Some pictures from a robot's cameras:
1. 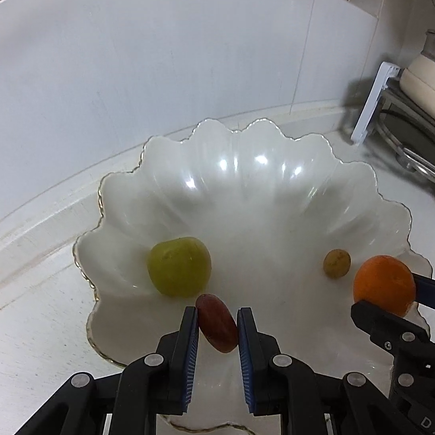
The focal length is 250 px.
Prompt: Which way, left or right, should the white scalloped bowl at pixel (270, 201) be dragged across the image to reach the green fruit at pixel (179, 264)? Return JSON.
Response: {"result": "left"}

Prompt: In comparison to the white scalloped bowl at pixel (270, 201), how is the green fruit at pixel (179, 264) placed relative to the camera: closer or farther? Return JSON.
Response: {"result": "closer"}

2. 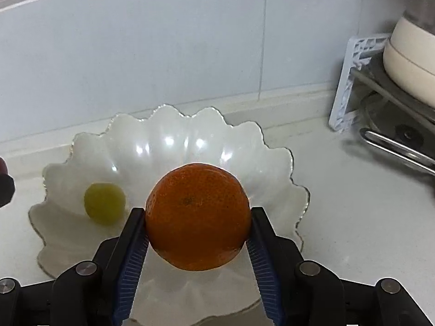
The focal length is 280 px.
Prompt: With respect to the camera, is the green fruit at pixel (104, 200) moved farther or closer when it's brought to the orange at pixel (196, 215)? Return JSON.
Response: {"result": "closer"}

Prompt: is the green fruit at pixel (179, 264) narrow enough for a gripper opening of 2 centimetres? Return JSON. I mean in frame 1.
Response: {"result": false}

